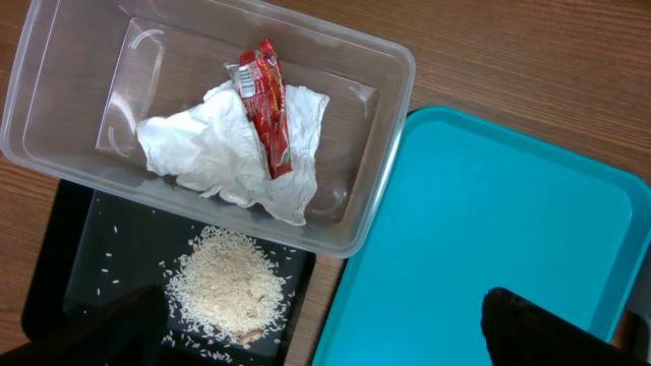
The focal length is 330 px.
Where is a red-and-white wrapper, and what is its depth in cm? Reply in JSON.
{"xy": [267, 102], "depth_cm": 34.5}
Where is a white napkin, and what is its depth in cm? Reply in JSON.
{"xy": [215, 153], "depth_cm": 35.0}
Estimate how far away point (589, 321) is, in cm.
37.6
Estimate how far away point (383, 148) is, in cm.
28.4
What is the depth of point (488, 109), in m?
0.37
